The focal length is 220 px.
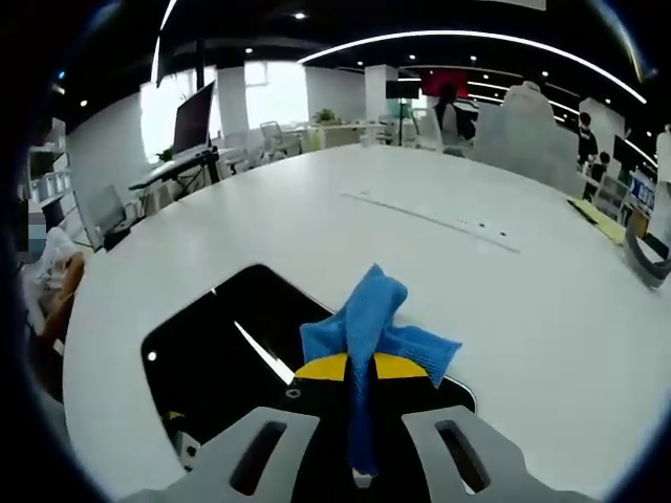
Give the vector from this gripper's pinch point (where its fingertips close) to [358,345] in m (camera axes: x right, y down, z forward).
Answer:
(-0.007, -0.010, -0.020)

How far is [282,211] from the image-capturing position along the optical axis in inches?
13.02

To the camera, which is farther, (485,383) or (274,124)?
(274,124)

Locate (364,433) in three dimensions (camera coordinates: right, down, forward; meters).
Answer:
(0.007, 0.082, 0.079)

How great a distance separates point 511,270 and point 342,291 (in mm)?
180

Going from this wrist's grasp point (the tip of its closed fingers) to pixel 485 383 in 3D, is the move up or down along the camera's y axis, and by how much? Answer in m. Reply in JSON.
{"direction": "down", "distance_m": 0.026}

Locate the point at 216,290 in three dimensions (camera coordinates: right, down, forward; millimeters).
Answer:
(-128, 32, 182)

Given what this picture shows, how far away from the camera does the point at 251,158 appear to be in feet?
12.930

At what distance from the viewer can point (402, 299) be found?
14.0cm

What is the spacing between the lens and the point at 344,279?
197 mm

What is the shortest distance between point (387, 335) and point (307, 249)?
14.8 centimetres

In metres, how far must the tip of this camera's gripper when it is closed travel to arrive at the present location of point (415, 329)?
0.031

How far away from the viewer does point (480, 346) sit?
0.130 meters

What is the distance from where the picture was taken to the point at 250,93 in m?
3.371

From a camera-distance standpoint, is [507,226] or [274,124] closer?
[507,226]

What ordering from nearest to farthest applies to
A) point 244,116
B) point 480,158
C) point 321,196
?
point 321,196, point 480,158, point 244,116

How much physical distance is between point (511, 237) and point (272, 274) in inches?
11.83

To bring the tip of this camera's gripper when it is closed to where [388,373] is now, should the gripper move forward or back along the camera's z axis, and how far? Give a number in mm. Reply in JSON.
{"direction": "back", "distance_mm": 45}

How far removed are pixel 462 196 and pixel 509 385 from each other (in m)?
0.345

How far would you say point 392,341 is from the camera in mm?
115

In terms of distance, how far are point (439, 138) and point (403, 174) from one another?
1499 mm

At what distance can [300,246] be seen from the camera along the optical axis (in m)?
0.244

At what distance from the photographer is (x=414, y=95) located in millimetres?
2657

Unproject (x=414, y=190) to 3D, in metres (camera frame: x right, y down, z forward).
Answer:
(0.120, -0.125, 0.385)

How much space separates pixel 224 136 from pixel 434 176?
4.640 metres

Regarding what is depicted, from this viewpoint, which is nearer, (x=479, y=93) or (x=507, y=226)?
(x=507, y=226)

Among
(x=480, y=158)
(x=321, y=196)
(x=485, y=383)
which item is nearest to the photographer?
(x=485, y=383)
